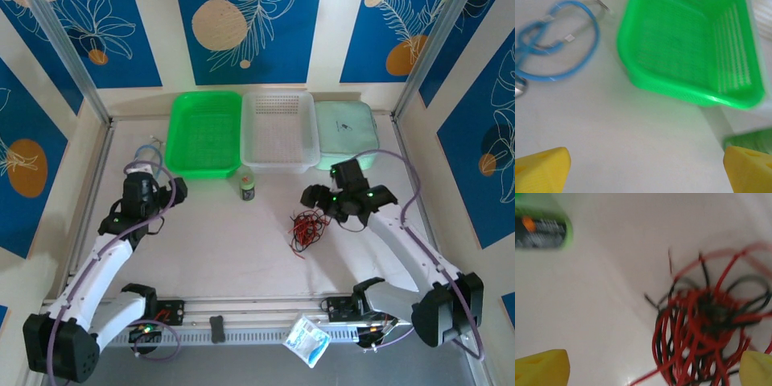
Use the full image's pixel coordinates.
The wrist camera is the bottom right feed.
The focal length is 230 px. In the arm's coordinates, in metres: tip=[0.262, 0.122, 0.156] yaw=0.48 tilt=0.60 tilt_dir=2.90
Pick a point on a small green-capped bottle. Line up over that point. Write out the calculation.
Small green-capped bottle: pixel (532, 232)
Spot straight below the gripper: (712, 311)
Gap right in the picture ≈ -0.196 m
Gap up in the picture ≈ 0.074 m
Picture right, in the arm's axes = (cos(yaw), sin(yaw)) = (cos(0.48), sin(0.48)) = (0.887, 0.462)
Picture up, in the arm's axes = (-sin(yaw), cos(yaw)) = (-0.462, 0.887)
Move = gap right × picture right + gap up × picture up = -0.196 × (0.887, 0.462) + 0.074 × (-0.462, 0.887) = (-0.208, -0.025) m
New position = tip + move = (0.262, 0.122) + (-0.208, -0.025) = (0.054, 0.097) m
Distance to move = √((-0.208)² + (-0.025)²) = 0.209 m
Lined up already (within 0.02 m)? 0.209 ≥ 0.02, so no
